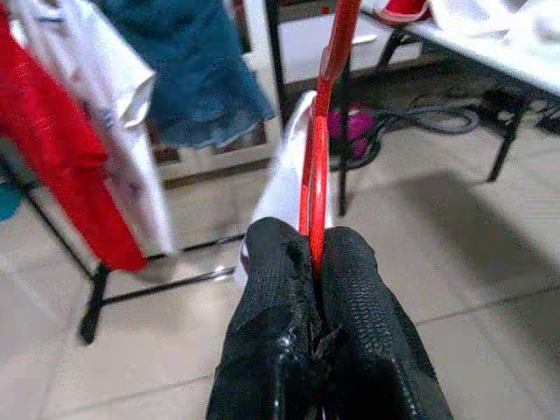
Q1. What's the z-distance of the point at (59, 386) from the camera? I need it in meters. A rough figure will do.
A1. About 0.83m

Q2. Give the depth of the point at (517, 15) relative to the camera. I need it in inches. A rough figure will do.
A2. About 15in

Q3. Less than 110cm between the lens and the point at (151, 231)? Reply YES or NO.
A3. YES

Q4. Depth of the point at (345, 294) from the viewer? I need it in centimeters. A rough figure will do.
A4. About 7cm

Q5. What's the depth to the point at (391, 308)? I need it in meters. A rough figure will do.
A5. About 0.06m

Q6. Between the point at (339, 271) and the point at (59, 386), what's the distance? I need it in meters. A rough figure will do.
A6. About 1.01m

